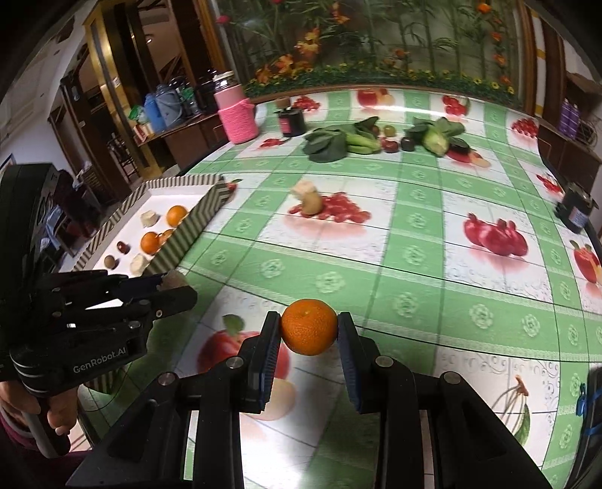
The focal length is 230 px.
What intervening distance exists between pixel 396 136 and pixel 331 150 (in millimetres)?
153

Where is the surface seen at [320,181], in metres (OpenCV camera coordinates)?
(0.018, -0.106, 0.303)

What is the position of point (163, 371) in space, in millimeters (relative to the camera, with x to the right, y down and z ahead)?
(-129, 101, 162)

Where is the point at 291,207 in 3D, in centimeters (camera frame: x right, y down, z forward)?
(-1.9, -6.2, 27.6)

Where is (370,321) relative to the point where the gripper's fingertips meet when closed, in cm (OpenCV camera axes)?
(4.6, 1.1, 3.7)

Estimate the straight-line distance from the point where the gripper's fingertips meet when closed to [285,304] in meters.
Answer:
0.064

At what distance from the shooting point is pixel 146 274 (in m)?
0.202

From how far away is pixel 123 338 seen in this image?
8.2cm

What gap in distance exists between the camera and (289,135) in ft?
1.473

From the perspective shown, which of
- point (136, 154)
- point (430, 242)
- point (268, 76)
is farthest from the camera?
point (136, 154)

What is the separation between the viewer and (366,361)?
7.7 centimetres

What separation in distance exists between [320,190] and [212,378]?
0.857ft

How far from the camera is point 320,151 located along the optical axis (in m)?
0.351

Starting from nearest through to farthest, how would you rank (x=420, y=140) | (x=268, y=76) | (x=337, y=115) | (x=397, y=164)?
1. (x=397, y=164)
2. (x=420, y=140)
3. (x=337, y=115)
4. (x=268, y=76)

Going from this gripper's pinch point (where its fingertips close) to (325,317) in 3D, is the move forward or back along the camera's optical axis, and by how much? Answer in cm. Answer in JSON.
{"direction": "back", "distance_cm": 2.0}

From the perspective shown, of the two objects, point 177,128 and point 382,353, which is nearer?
point 382,353

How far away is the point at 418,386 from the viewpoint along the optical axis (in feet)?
0.214

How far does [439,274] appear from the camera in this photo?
179 mm

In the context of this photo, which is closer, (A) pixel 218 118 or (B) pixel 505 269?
(B) pixel 505 269

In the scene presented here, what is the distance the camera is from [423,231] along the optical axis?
0.699 feet

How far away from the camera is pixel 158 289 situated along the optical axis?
15.7 cm

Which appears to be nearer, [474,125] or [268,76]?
[474,125]

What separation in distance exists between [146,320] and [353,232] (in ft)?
0.641

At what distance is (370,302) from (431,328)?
0.175ft

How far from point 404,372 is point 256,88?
154.9 centimetres

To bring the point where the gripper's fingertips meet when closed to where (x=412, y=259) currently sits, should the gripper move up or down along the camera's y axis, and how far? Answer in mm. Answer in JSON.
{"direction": "up", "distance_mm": 36}

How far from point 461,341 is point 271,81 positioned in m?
1.481
